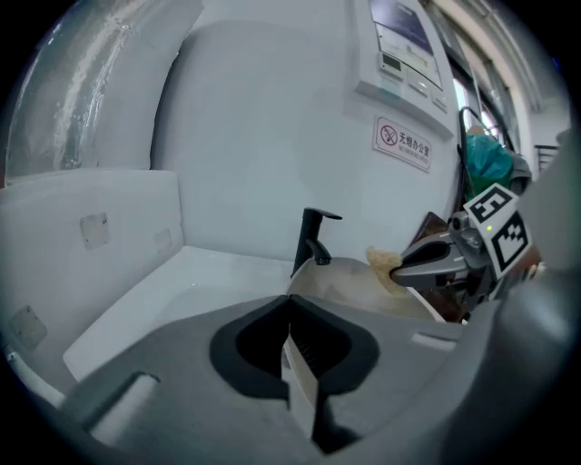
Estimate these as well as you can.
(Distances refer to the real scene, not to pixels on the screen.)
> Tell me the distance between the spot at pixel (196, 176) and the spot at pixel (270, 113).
About 26.9 centimeters, straight-line.
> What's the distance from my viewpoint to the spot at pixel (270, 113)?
I'd say 29.8 centimeters.
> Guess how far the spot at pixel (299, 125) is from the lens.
Depth: 31.0 centimeters.
